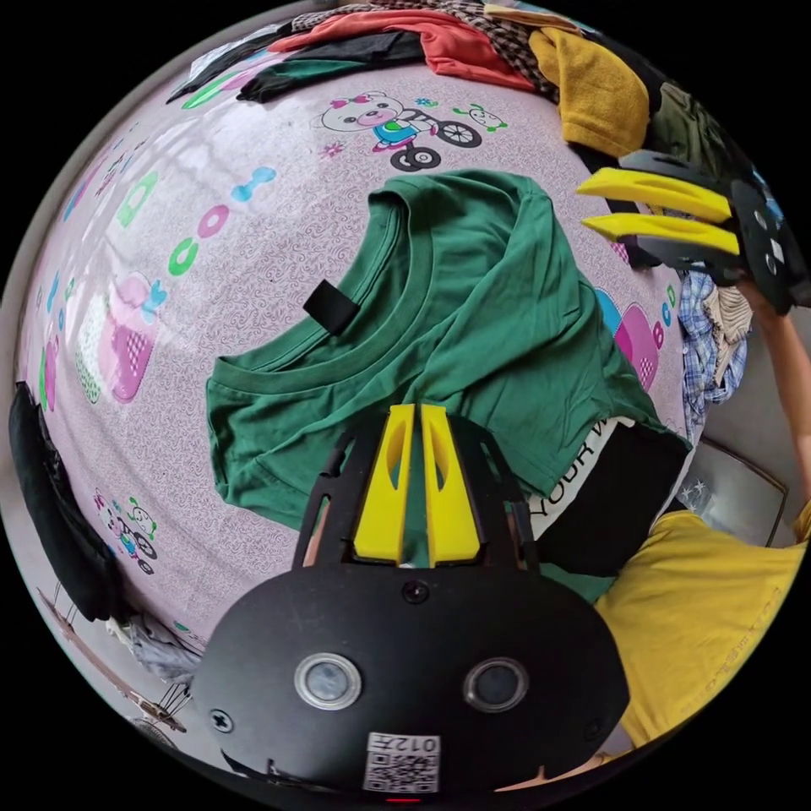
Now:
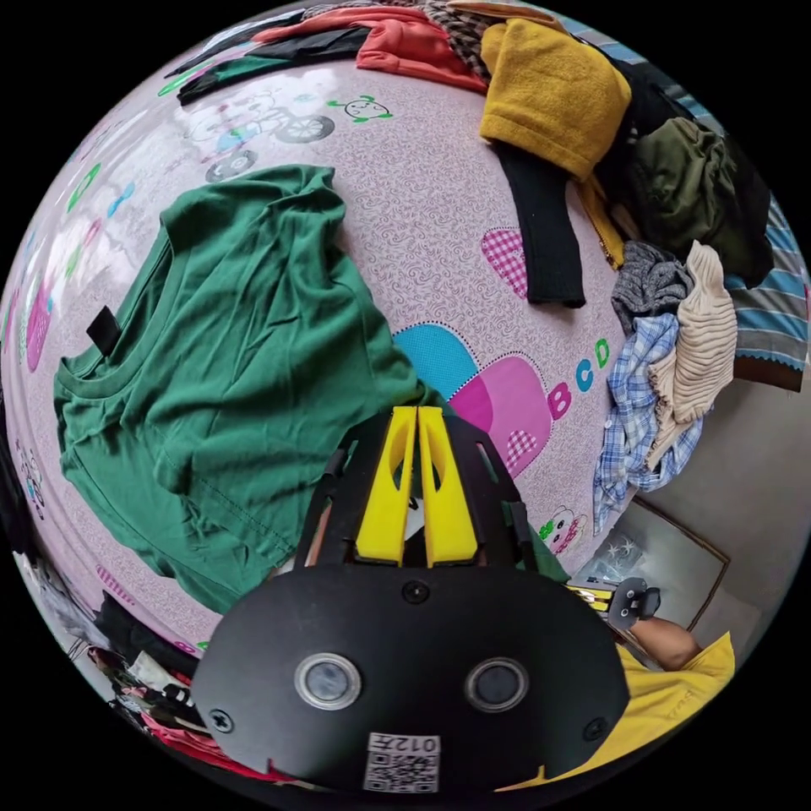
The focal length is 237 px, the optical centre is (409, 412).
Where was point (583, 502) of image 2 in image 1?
[679, 416]
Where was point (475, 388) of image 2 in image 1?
[622, 330]
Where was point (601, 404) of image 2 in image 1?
[678, 335]
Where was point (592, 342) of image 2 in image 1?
[665, 289]
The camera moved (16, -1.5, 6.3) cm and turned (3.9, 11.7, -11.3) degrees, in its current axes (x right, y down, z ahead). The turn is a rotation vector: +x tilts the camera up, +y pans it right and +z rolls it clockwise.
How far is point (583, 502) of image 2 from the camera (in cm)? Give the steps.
Match in image 1: (679, 416)
Lens distortion: too large to triangulate
Estimated depth ~ 27.7 cm
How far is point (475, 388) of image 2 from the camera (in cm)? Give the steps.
Match in image 1: (622, 330)
Lens distortion: too large to triangulate
Estimated depth ~ 18.5 cm
